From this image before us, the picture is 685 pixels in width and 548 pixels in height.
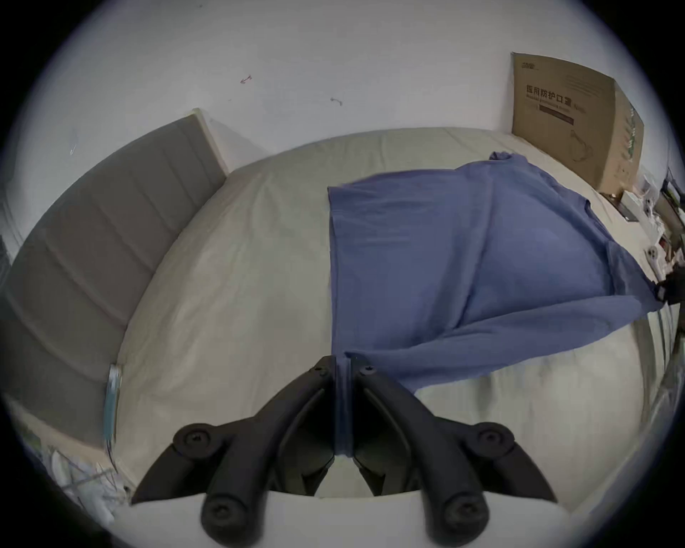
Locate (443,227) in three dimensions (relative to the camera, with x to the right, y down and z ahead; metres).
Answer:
(0.133, -0.063, 0.244)

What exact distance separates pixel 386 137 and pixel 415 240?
593 millimetres

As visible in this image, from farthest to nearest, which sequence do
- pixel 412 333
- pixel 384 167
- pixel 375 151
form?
pixel 375 151 > pixel 384 167 > pixel 412 333

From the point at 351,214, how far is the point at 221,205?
434 mm

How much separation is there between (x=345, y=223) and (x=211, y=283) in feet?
0.771

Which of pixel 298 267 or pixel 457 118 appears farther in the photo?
pixel 457 118

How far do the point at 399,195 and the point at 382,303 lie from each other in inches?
8.04

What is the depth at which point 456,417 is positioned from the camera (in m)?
0.122

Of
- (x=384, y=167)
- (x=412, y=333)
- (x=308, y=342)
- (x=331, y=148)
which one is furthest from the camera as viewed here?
(x=331, y=148)

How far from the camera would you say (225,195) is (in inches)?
22.02

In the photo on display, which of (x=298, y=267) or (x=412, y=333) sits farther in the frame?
(x=298, y=267)

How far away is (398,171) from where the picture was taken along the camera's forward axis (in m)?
0.397

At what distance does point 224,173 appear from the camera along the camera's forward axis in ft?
2.445

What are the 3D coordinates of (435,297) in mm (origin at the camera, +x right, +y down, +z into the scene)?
(91, 22, 186)

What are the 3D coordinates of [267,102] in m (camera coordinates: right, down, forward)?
(-0.310, -0.710, 0.600)

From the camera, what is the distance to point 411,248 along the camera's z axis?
236 millimetres

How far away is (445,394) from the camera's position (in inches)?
5.40

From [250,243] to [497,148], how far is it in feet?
2.568

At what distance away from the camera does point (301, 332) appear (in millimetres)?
202

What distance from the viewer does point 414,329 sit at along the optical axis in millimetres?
170

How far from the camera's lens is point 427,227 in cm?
25.1

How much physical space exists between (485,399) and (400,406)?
0.131 metres

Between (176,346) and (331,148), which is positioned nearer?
(176,346)
